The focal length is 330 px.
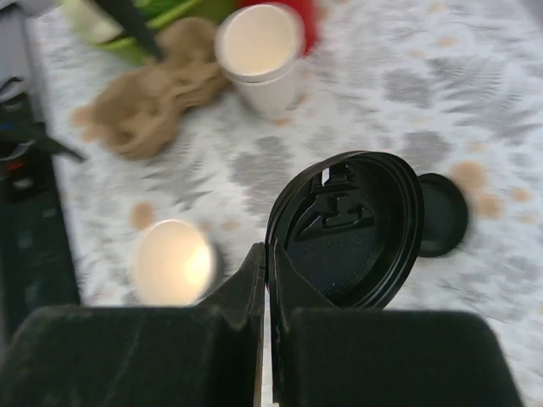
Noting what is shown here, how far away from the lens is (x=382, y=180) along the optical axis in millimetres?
167

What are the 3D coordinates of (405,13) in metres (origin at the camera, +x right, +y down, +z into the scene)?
(0.190, -0.273, 0.466)

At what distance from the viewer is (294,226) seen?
15.5 centimetres

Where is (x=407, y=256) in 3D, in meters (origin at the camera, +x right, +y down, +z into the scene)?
(0.071, 0.026, 0.175)

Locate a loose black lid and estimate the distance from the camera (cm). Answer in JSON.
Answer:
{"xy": [344, 229], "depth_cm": 16.8}

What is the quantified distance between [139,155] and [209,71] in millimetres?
142

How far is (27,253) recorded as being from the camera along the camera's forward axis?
49.4cm

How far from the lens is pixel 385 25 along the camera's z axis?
46.8 centimetres

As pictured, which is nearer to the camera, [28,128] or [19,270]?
[28,128]

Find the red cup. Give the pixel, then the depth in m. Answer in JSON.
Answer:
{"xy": [310, 22], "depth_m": 0.446}

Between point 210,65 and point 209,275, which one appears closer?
point 209,275

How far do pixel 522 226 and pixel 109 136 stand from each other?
511 mm

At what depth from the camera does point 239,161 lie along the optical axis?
461 mm

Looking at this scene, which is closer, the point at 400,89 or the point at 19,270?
the point at 400,89

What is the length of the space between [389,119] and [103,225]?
42.5 centimetres

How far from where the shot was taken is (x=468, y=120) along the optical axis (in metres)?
0.412

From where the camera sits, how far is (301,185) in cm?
14.7

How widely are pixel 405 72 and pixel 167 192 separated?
36.5 cm

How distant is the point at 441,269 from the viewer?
37.8cm
